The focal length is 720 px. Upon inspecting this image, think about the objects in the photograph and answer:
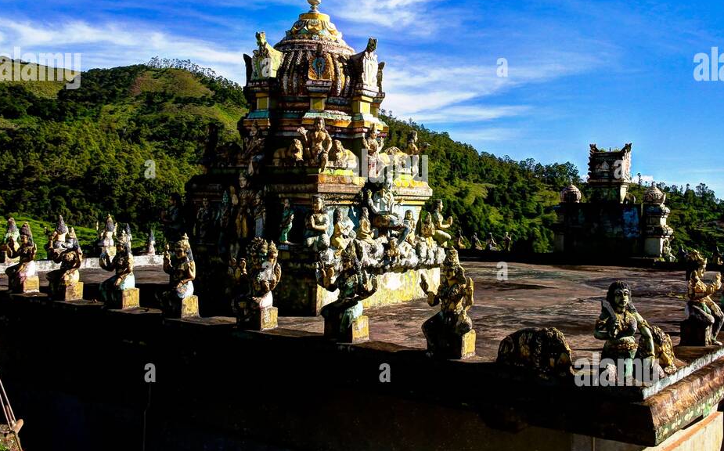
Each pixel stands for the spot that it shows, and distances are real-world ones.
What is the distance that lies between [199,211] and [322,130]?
2592mm

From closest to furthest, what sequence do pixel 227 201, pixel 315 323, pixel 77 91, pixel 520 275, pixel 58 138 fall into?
1. pixel 315 323
2. pixel 227 201
3. pixel 520 275
4. pixel 58 138
5. pixel 77 91

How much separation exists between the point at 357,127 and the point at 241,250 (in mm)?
3489

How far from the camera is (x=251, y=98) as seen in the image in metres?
13.7

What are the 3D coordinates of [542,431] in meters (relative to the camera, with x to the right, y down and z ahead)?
(1.85, 2.11, 7.40)

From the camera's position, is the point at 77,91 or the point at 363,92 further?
the point at 77,91

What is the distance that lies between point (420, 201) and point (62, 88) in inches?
2464

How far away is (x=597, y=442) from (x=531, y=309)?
3900 millimetres

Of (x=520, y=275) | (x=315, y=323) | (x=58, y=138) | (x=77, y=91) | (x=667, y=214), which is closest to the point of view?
(x=315, y=323)

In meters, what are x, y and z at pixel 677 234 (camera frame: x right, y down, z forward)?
(14.11, 0.40, 31.92)

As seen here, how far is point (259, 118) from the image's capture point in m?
13.3

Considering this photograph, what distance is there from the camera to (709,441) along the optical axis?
1054cm

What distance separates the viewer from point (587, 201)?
21.6m

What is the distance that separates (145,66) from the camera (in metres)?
80.2

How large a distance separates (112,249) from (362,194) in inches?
284

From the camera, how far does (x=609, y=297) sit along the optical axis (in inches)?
245

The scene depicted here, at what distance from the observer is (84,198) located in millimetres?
39333

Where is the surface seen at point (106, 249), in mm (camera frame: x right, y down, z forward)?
(-5259, 488, 15114)

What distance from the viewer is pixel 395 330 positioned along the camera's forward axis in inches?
366

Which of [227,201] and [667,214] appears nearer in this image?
[227,201]

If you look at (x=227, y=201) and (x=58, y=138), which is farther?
(x=58, y=138)

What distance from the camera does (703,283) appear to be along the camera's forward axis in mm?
7741

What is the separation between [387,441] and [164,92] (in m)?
63.6
